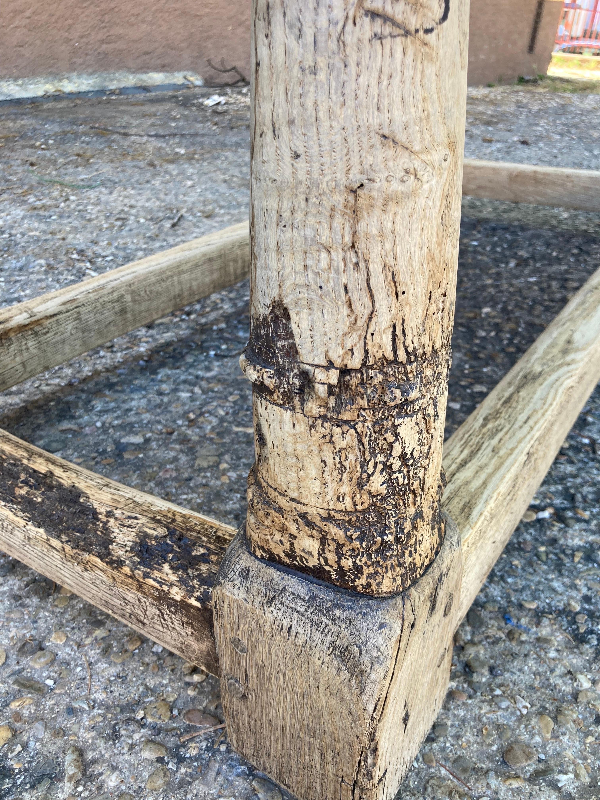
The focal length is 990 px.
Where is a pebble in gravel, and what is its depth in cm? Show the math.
Location: (73, 767)
Opposite edges: (71, 790), (74, 745)
Size in the image = sqrt((74 - 71)^2 + (790 - 745)^2) = 45 px
Physical size: about 1.4 cm
Depth = focal length * physical size / size in the image = 990 * 1.4 / 45 = 30.8 cm
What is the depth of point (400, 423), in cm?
27.0
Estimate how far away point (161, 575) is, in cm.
29.8
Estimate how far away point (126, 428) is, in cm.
41.2
